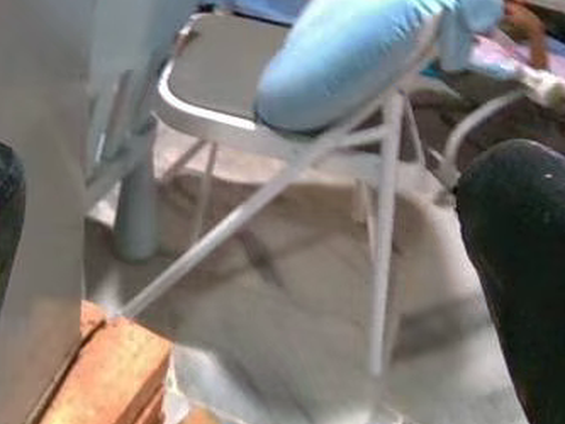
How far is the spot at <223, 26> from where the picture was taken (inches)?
Close to 44.0 inches.

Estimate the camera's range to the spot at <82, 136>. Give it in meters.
The camera is 0.641 meters from the spot at <82, 136>.

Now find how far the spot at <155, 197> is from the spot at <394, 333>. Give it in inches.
roughly 18.6 inches

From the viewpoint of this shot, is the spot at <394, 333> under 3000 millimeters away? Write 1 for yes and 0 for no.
1

